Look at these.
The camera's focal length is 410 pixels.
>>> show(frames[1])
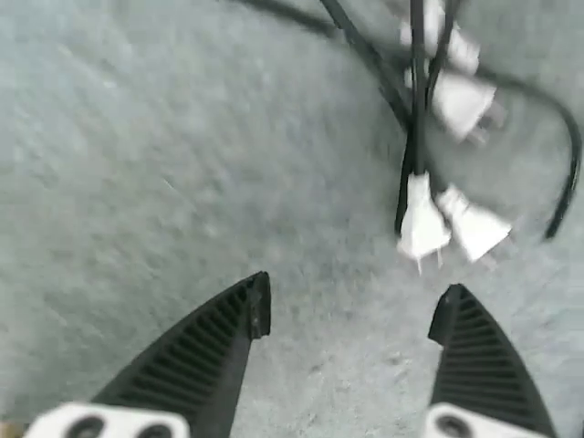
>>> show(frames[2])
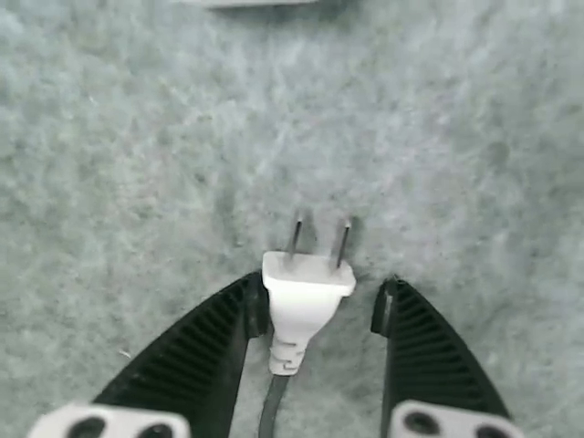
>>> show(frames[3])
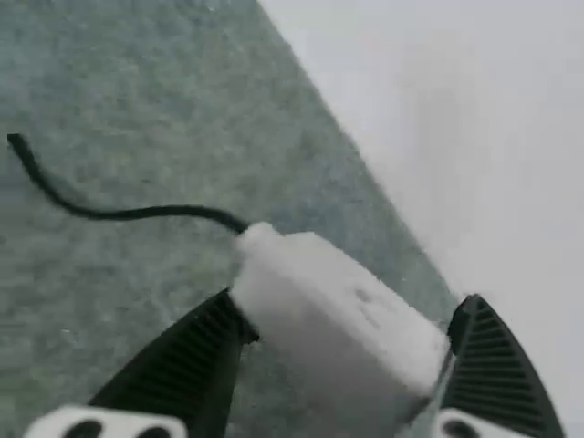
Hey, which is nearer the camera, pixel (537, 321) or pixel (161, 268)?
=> pixel (161, 268)
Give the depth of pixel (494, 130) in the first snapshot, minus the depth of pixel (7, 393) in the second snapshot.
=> 6.2 centimetres
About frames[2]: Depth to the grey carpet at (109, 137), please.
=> 10.2 centimetres
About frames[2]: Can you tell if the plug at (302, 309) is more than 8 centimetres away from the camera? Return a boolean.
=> true
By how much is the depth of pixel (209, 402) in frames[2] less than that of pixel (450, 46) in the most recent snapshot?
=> 13.5 centimetres
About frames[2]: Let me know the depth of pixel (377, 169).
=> 10.4 centimetres
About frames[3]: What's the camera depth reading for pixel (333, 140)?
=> 26.4 centimetres
